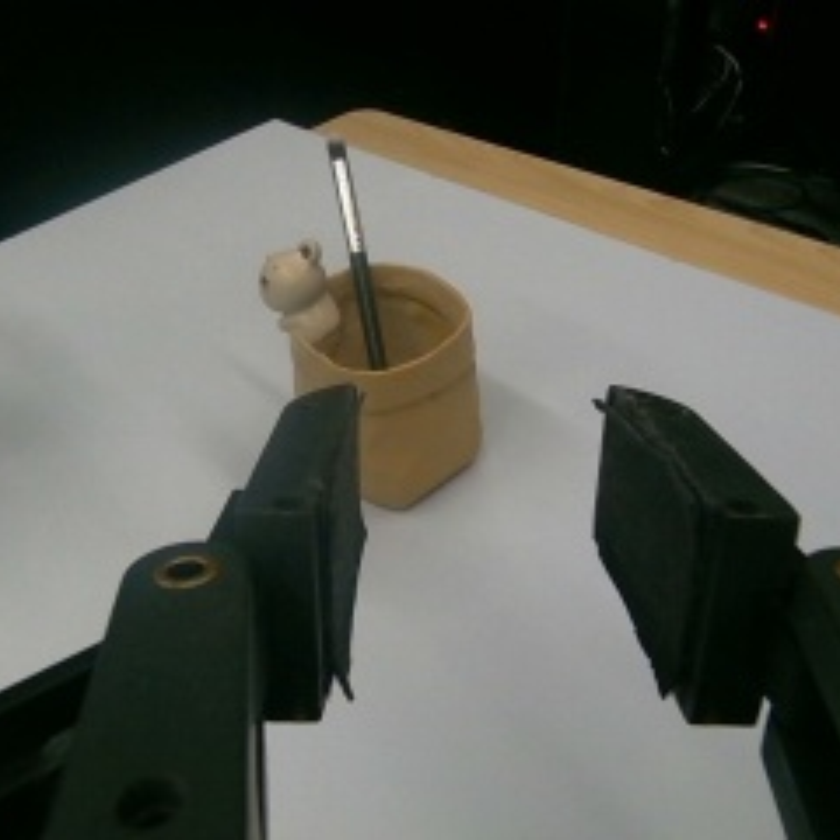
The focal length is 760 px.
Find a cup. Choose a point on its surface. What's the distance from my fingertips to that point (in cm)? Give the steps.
Where the fingertips would meet: pixel (475, 463), depth ~ 11.2 cm
Cup: pixel (418, 393), depth ~ 28.5 cm
Forward = object depth - fingertip depth = 28.5 - 11.2 = 17.3 cm
Right of the fingertips ~ -0.8 cm
Down from the fingertips ~ -1.6 cm
Straight-line distance = sqrt(forward**2 + right**2 + down**2) = sqrt(17.3**2 + (-0.8)**2 + (-1.6)**2) = 17.4 cm
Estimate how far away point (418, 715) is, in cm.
25.8
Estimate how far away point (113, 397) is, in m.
0.41
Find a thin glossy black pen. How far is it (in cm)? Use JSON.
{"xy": [369, 313], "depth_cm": 31.6}
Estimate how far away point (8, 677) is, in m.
0.29
